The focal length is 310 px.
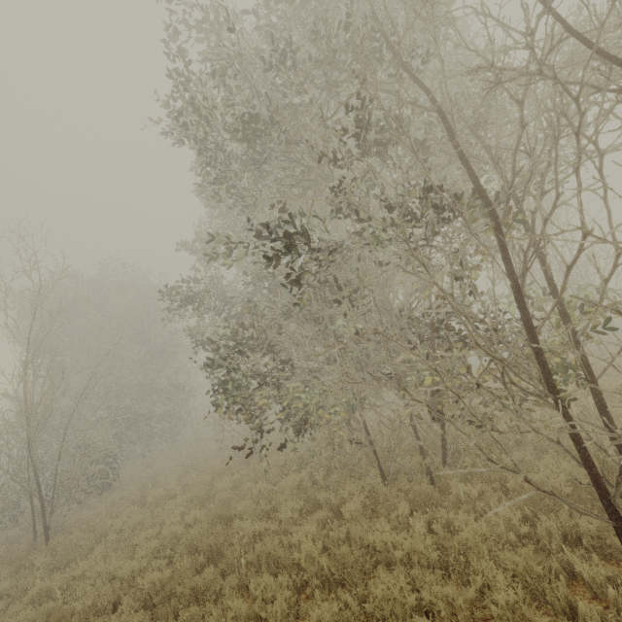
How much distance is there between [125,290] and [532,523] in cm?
2881

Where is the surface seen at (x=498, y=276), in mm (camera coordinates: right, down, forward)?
(4650, -858, 7730)

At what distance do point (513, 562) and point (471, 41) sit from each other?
10380 mm

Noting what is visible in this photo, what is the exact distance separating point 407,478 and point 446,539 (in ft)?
9.26

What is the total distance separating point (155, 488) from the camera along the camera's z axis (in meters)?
14.4

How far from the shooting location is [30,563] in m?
9.23

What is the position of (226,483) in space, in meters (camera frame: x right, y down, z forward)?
(-2.96, 6.08, 10.95)

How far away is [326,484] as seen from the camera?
28.8 feet

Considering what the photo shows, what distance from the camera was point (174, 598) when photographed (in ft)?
17.6

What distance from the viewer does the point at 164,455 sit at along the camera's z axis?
859 inches

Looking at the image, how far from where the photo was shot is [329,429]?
8633 millimetres

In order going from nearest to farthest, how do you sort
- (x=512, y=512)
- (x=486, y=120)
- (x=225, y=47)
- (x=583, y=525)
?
(x=583, y=525), (x=512, y=512), (x=225, y=47), (x=486, y=120)

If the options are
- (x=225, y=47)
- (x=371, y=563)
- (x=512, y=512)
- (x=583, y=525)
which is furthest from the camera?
(x=225, y=47)

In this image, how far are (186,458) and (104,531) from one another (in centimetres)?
867

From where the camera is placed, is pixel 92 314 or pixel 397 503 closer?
pixel 397 503

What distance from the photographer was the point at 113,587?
6.50 m

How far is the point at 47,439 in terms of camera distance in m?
18.3

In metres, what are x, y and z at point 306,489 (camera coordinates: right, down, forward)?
(-0.12, 5.09, 8.88)

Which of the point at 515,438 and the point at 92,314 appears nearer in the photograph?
the point at 515,438

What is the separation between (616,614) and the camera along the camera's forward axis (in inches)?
122

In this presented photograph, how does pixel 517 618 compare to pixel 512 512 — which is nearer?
pixel 517 618

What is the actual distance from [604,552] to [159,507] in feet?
39.7

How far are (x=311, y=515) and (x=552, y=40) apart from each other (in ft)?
31.4
